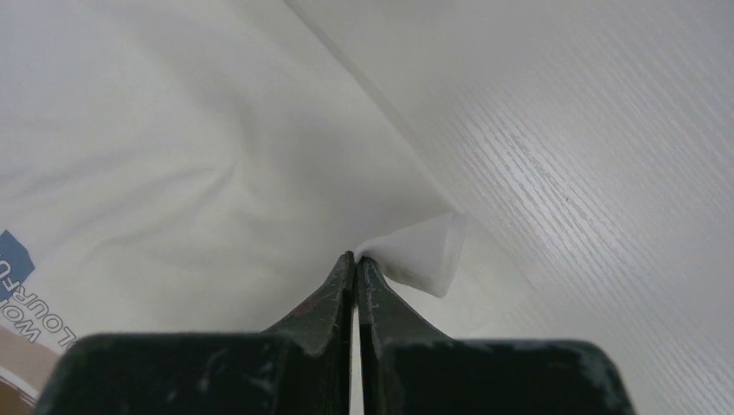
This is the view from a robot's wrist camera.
How far off is point column 129, row 295 from whoever took this picture? Use centimetres. No need to be exact. Number only.
=> 23
I wonder if point column 22, row 91 is further away from the camera than point column 668, row 163. Yes or no?
=> yes
please estimate depth for point column 398, row 209
Use centimetres. No need to be exact. Number only.
=> 20
Which has the lower depth value, point column 74, row 168 or point column 558, row 232?
=> point column 558, row 232
Depth reading at point column 338, row 275? Use centimetres. No need to be exact. Number only.
=> 12
How far apart are point column 558, row 232 and point column 22, row 91 in real space, point to point? Use centimetres. No need to be exact. Number only.
=> 31
Point column 129, row 295 is how far from point column 668, row 163? Use centimetres. No need to be exact. Number only.
=> 30
